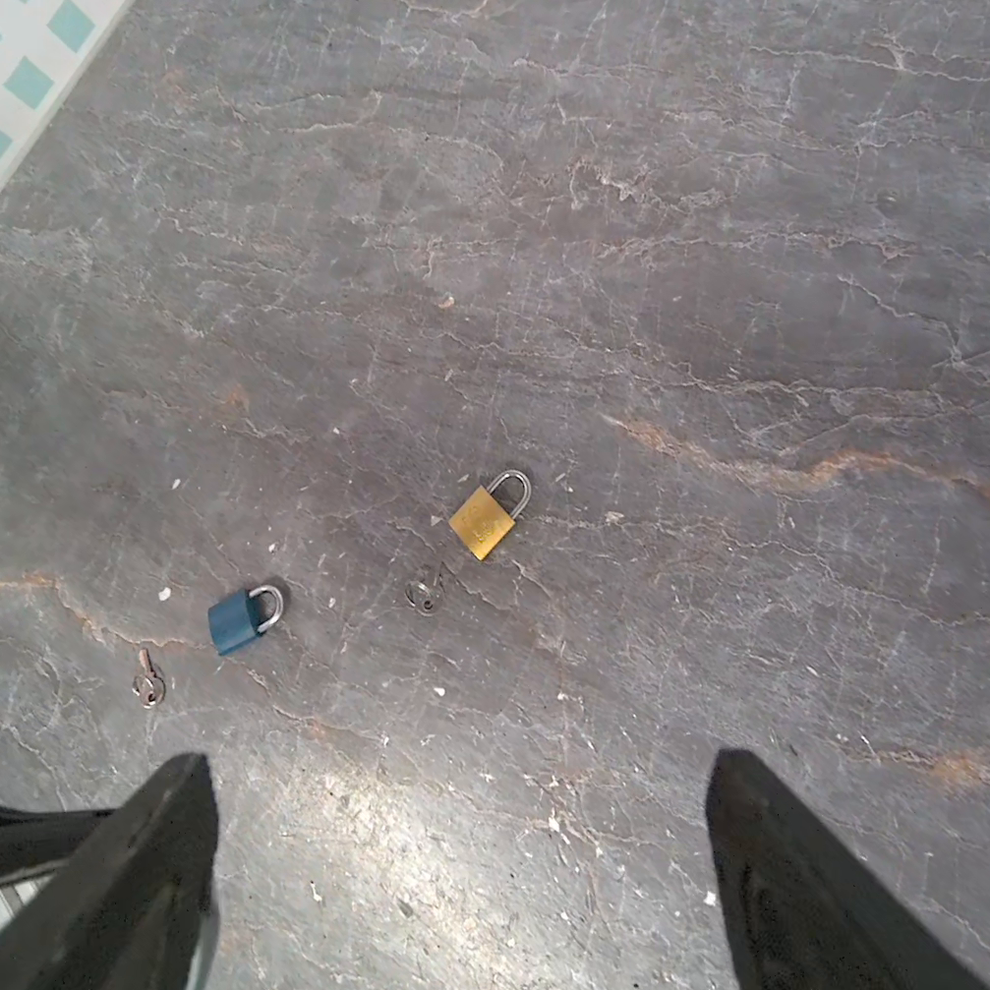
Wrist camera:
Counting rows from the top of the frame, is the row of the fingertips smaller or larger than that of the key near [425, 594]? larger
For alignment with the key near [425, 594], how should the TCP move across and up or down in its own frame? 0.6in to the left, 5.1in down
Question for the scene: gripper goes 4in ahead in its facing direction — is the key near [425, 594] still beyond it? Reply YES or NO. YES
